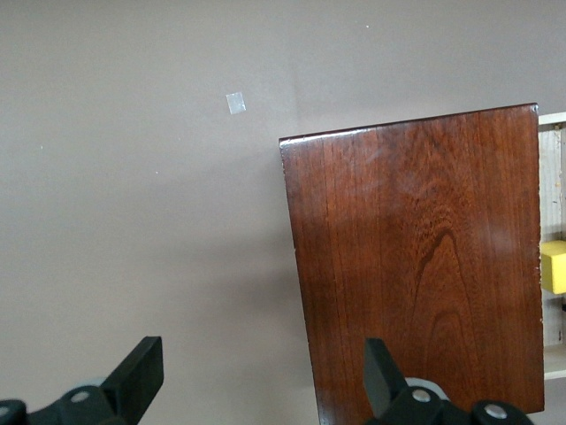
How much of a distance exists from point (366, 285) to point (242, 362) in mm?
342

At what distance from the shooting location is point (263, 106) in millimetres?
528

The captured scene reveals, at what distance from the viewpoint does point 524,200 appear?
346mm

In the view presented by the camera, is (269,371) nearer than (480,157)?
No

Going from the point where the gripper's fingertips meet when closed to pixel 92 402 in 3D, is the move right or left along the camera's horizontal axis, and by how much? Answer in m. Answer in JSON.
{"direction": "left", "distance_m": 0.049}

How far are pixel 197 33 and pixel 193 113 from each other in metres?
0.117

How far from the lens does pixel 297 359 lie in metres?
0.598

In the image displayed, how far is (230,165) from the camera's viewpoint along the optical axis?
54.2 centimetres

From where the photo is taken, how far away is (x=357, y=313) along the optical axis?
1.187 feet

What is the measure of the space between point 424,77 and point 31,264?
27.67 inches

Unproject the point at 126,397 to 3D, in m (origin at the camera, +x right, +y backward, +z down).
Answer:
(-0.056, -0.119, 0.064)

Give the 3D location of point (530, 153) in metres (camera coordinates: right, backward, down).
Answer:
(0.243, -0.338, -0.062)

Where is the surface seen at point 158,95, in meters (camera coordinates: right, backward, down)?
(-0.195, -0.523, -0.186)

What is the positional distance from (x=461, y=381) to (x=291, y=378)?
0.310 metres

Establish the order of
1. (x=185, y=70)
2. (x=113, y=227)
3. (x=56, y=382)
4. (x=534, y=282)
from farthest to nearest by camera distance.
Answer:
(x=56, y=382) > (x=113, y=227) > (x=185, y=70) > (x=534, y=282)

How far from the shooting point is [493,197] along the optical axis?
0.345 meters

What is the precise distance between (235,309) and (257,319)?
1.63 inches

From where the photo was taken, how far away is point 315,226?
1.133 feet

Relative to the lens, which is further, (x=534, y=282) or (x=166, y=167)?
(x=166, y=167)

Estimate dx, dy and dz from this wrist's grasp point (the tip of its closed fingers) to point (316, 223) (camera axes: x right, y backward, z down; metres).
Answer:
(0.041, -0.181, -0.055)

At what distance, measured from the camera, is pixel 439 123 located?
33.2 centimetres

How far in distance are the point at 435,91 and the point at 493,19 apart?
0.132 m

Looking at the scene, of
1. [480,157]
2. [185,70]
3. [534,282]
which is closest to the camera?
[480,157]

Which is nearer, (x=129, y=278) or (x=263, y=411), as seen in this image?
(x=129, y=278)

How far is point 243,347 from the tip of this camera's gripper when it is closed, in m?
0.464

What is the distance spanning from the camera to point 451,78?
52.4 cm

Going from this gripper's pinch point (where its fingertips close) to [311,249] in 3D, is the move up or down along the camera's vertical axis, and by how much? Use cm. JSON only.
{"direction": "up", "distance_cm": 2.9}
